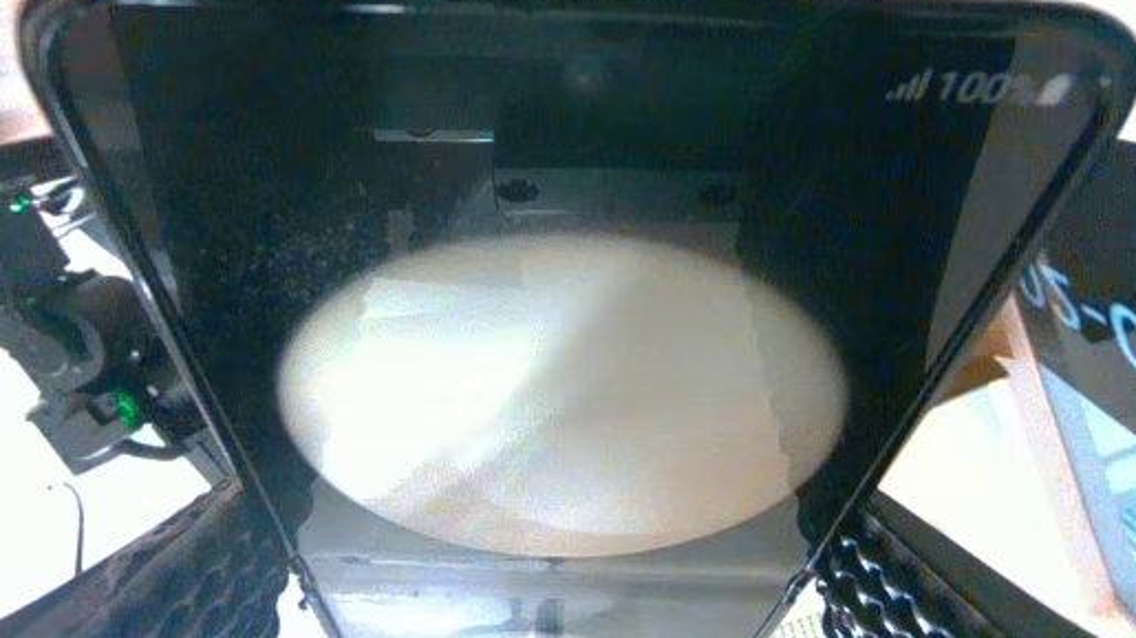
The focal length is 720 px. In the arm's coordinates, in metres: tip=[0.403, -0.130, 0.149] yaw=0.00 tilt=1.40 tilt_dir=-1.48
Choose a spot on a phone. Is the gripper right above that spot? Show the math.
Phone: at (576, 204)
Spot straight below the gripper: (558, 512)
Gap right in the image ≈ 0.024 m
Gap up in the image ≈ 0.027 m
Image right, in the arm's axes = (cos(yaw), sin(yaw)) = (cos(0.00), sin(0.00)) = (1.000, 0.000)
Image up, in the arm's axes = (-sin(yaw), cos(yaw)) = (0.000, 1.000)
Move = gap right × image right + gap up × image up = 0.024 × (1.000, 0.000) + 0.027 × (0.000, 1.000) = (0.024, 0.027) m
Target = tip + move = (0.403, -0.130) + (0.024, 0.027) = (0.427, -0.103) m
Length of the move = √(0.024² + 0.027²) = 0.036 m
Lined up (within 0.02 m)? 0.036 ≥ 0.02, so no
